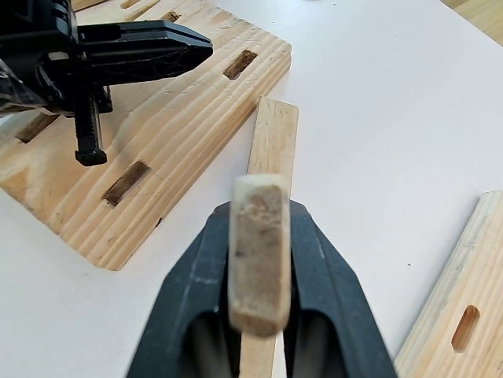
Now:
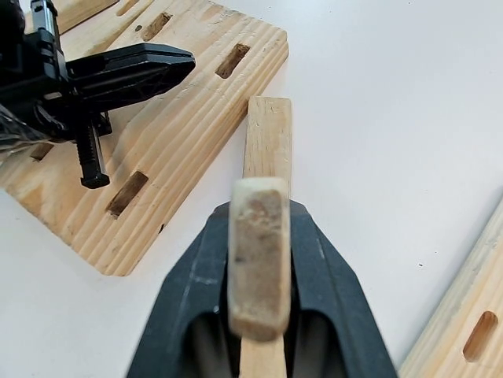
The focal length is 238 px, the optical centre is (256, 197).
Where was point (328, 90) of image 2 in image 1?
[326, 103]
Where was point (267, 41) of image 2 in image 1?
[273, 51]
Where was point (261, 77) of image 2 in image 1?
[266, 83]
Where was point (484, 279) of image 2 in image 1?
[466, 277]
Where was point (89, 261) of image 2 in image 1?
[80, 252]
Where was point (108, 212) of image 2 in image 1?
[104, 201]
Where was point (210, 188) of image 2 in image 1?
[212, 184]
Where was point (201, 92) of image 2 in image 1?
[209, 90]
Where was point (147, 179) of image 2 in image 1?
[149, 169]
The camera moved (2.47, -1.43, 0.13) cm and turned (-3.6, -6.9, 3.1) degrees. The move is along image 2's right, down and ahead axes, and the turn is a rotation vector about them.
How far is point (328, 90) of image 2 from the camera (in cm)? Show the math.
Match in image 1: (326, 103)
Lens distortion: small
Without the rotation = (326, 103) rotated by (3.6, 6.9, -3.1) degrees = (355, 76)
Shift in x = 355 − 328 = 27 px
Pixels from centre = 355 − 256 = 99 px
Depth = (focal length × move right − pixels from centre × move ahead) / shift = (238 × 2.47 − 99 × 0.13) / 27 = (587.86 − 12.87) / 27 = 574.99 / 27 = 21.3 cm
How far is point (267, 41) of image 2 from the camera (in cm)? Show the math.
Match in image 1: (273, 51)
Lens distortion: small
Without the rotation = (273, 51) rotated by (3.6, 6.9, -3.1) degrees = (295, 26)
Shift in x = 295 − 267 = 28 px
Pixels from centre = 295 − 256 = 39 px
Depth = (focal length × move right − pixels from centre × move ahead) / shift = (238 × 2.47 − 39 × 0.13) / 28 = (587.86 − 5.07) / 28 = 582.79 / 28 = 20.8 cm
